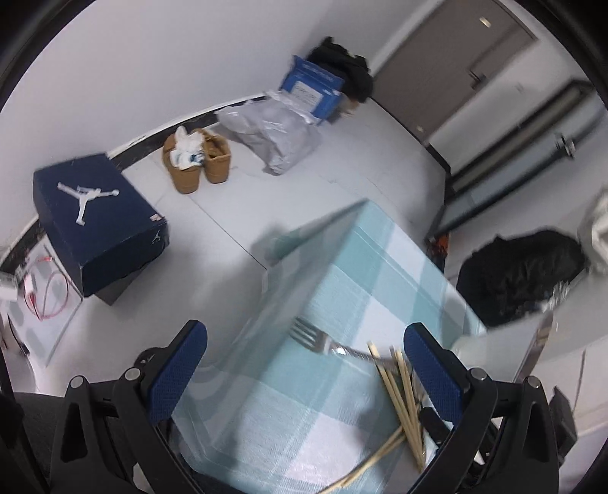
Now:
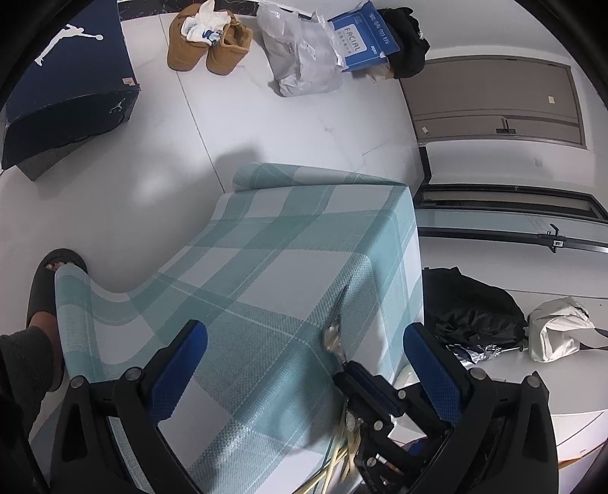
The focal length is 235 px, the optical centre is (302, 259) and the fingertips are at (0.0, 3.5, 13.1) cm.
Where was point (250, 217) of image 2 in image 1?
[283, 279]
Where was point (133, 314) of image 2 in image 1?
[216, 373]
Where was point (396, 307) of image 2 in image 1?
[403, 294]
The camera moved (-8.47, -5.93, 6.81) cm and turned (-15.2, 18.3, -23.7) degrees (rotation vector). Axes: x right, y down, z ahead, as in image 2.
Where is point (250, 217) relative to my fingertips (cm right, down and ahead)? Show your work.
Same point in image 1: (283, 279)
Lens distortion: small
With the camera's turn undone = (283, 279) rotated by (15.2, -18.3, 23.7) degrees = (210, 189)
Shift in x = 210 − 250 = -40 px
Pixels from centre = 210 − 302 = -92 px
Depth = (focal length × move right − pixels from centre × move ahead) / shift = (235 × (-8.47) − (-92) × 6.81) / (-40) = (-1990.45 − (-626.52)) / (-40) = -1363.93 / (-40) = 34.1 cm
Right of the camera ≈ -7.7 cm
Down from the camera ≈ -6.2 cm
From the fingertips = (right, down, depth) − fingertips = (-7.7, -6.2, 34.1) − (0.0, 3.5, 13.1) = (-7.7, -9.7, 21.0) cm
Is that point where the fingertips would close? no
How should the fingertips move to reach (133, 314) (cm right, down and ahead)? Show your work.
Same point in image 1: (216, 373)
Lens distortion: noticeable, but triangulation still works here
With the camera's turn undone = (216, 373) rotated by (15.2, -18.3, 23.7) degrees = (94, 255)
Shift in y = 255 − 314 = -59 px
Pixels from centre = 255 − 259 = -4 px
Depth = (focal length × move down − pixels from centre × move ahead) / shift = (235 × (-5.93) − (-4) × 6.81) / (-59) = (-1393.55 − (-27.24)) / (-59) = -1366.31 / (-59) = 23.2 cm
Right of the camera ≈ -21.2 cm
Down from the camera ≈ 6.8 cm
From the fingertips = (right, down, depth) − fingertips = (-21.2, 6.8, 23.2) − (0.0, 3.5, 13.1) = (-21.2, 3.3, 10.1) cm
Is that point where the fingertips would close? no
